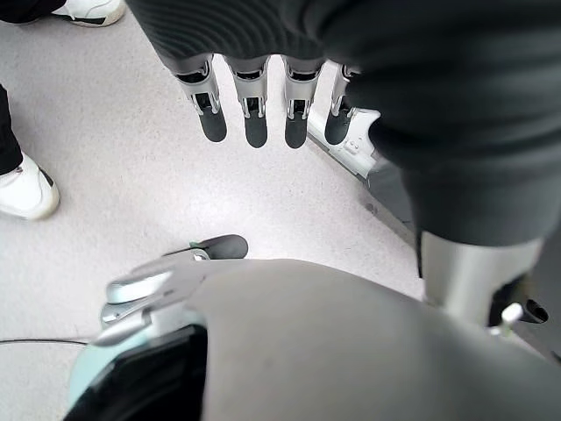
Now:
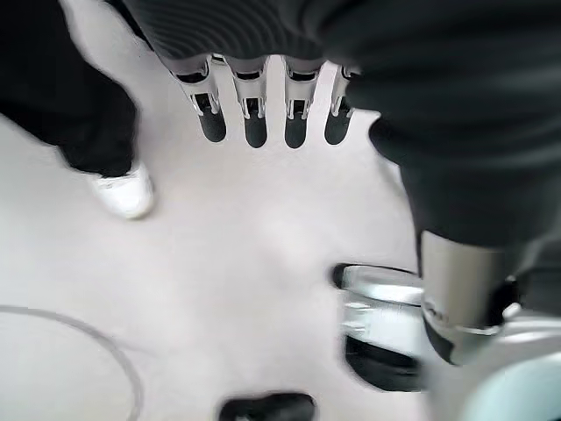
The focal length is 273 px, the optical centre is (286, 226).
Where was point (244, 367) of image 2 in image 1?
hidden
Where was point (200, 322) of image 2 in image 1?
hidden
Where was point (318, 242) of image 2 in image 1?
[234, 200]
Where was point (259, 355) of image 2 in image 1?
hidden
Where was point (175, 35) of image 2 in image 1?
on the gripper
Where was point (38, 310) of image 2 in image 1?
out of view
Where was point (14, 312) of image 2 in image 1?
out of view
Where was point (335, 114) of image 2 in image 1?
on the gripper
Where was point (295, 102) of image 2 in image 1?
on the gripper
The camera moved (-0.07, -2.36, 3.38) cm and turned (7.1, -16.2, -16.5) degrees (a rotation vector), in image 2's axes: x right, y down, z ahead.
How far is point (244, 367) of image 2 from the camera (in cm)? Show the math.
Same point in image 1: hidden, so can't triangulate
Depth by eye ≈ 54.7 cm
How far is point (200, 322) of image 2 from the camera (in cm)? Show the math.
Same point in image 1: hidden, so can't triangulate
Depth by eye ≈ 55.7 cm
